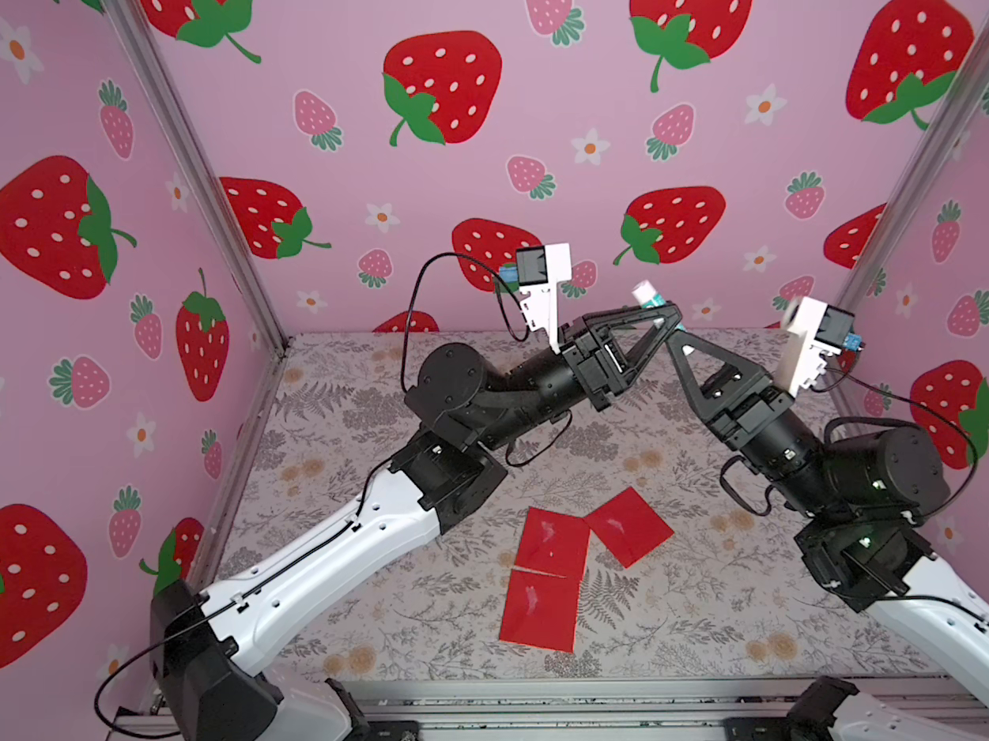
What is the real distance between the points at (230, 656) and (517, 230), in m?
0.858
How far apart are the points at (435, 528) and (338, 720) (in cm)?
30.1
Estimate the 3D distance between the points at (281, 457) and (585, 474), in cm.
55.3
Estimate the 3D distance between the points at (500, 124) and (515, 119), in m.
0.026
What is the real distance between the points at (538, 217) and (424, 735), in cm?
85.2
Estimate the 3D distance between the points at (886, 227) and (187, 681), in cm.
120.0
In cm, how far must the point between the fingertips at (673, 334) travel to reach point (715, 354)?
4.0
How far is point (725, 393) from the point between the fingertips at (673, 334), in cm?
6.8
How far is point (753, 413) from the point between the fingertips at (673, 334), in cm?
9.7
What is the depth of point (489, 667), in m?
0.829
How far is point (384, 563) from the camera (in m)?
0.486
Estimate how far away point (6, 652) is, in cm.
62.9
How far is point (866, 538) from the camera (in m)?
0.464
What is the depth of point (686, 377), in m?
0.496
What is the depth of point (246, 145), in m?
0.946
